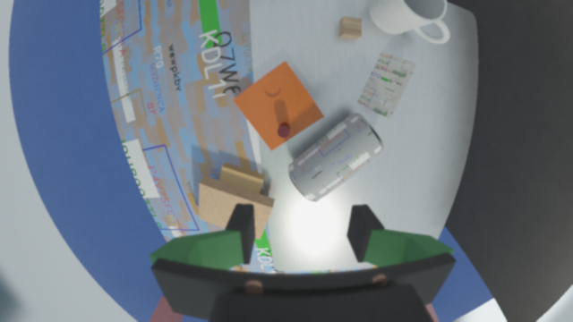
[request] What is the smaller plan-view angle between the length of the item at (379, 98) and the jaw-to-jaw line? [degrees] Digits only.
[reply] 68
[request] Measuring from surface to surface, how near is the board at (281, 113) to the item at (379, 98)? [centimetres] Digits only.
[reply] 5.2
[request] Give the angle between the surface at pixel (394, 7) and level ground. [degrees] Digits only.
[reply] 90
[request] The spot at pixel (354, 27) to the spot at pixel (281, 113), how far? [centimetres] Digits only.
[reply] 15.1
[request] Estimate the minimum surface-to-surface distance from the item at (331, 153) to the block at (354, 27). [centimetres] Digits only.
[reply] 10.1
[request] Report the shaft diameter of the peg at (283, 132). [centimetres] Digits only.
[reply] 1.6
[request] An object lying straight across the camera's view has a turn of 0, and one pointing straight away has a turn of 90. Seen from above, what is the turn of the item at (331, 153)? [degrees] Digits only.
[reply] 42
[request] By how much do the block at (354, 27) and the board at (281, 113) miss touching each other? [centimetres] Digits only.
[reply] 8.0
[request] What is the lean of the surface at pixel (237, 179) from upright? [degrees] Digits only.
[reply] 90
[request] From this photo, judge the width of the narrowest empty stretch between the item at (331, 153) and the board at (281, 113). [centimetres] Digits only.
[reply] 2.1
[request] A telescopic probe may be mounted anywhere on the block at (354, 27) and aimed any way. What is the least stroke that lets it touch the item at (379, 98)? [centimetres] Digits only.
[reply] 3.9
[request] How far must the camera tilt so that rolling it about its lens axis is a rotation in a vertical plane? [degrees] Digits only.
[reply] 67
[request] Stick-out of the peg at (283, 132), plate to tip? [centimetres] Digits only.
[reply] 2.2
